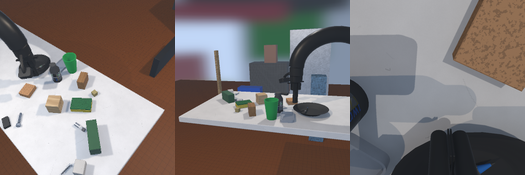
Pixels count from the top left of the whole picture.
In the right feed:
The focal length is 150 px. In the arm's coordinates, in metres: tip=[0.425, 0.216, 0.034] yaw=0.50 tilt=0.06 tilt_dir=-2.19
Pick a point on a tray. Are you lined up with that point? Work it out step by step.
Tray: at (360, 161)
Going straight down, the gripper lands at: (448, 114)
Error right in the picture: about -0.096 m
Error up in the picture: about -0.065 m
Picture right, in the arm's axes = (cos(yaw), sin(yaw)) = (cos(0.50), sin(0.50)) = (0.878, 0.479)
Picture up, in the arm's axes = (-sin(yaw), cos(yaw)) = (-0.479, 0.878)
Move = error right * picture right + error up * picture up = -0.096 * (0.878, 0.479) + (-0.065) * (-0.479, 0.878) = (-0.053, -0.103) m
Target = tip + move = (0.425, 0.216) + (-0.053, -0.103) = (0.372, 0.113) m
Length of the move = sqrt((-0.053)^2 + (-0.103)^2) = 0.116 m
Lined up (within 0.02 m)? 0.116 >= 0.02, so no
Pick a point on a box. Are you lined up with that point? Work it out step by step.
Box: at (499, 35)
Going straight down, the gripper lands at: (448, 114)
Error right in the picture: about 0.030 m
Error up in the picture: about 0.075 m
Picture right, in the arm's axes = (cos(yaw), sin(yaw)) = (cos(0.50), sin(0.50)) = (0.878, 0.479)
Picture up, in the arm's axes = (-sin(yaw), cos(yaw)) = (-0.479, 0.878)
Move = error right * picture right + error up * picture up = 0.030 * (0.878, 0.479) + 0.075 * (-0.479, 0.878) = (-0.010, 0.080) m
Target = tip + move = (0.425, 0.216) + (-0.010, 0.080) = (0.415, 0.296) m
Length of the move = sqrt((-0.010)^2 + 0.080^2) = 0.081 m
Lined up (within 0.02 m)? 0.081 >= 0.02, so no
